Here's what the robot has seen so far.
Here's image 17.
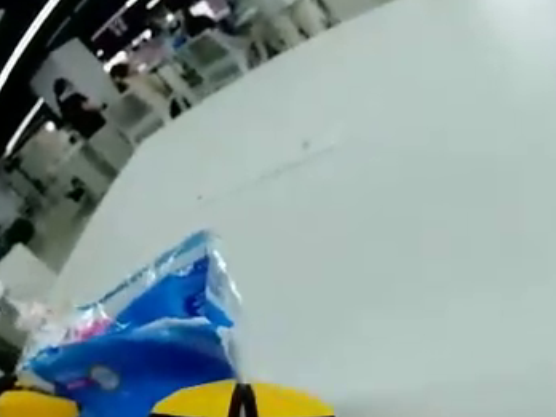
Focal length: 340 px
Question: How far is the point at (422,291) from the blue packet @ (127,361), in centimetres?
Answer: 20.8 cm

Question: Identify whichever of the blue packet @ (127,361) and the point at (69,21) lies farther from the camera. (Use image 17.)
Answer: The point at (69,21)

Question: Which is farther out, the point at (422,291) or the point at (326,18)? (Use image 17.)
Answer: The point at (326,18)

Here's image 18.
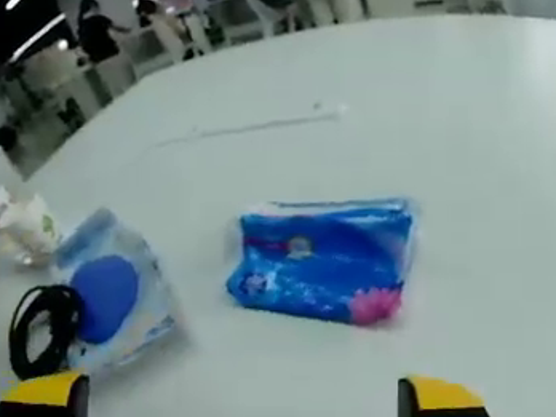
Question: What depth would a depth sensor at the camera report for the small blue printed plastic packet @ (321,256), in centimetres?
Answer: 24.3 cm

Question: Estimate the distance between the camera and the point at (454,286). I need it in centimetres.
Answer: 20.4 cm

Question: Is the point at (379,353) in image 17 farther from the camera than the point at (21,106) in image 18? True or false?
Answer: False

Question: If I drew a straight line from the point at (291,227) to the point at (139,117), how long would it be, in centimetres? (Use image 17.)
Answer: 274.1 cm

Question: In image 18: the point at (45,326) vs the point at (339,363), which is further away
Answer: The point at (45,326)

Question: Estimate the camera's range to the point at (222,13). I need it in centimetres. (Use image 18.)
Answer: 239.5 cm

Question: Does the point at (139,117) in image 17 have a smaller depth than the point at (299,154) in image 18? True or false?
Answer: False

